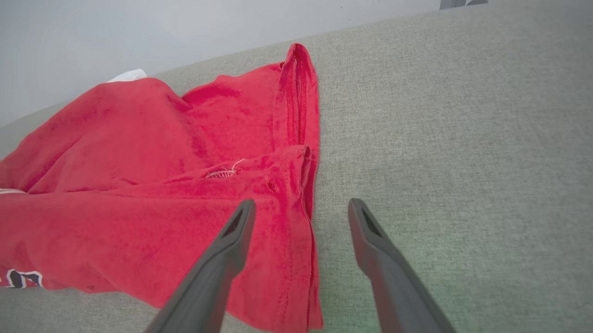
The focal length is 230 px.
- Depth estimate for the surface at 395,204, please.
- 14.8 cm.
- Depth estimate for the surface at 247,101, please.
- 21.5 cm.
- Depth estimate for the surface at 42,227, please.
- 17.9 cm.
